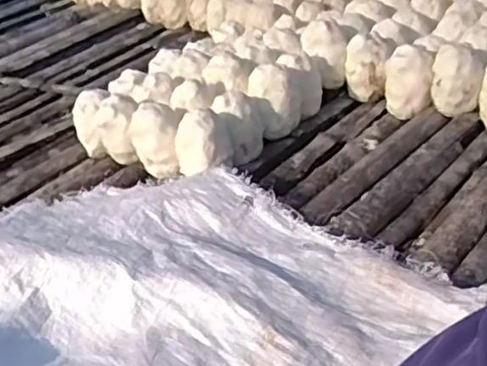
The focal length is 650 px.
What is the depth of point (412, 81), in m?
1.033
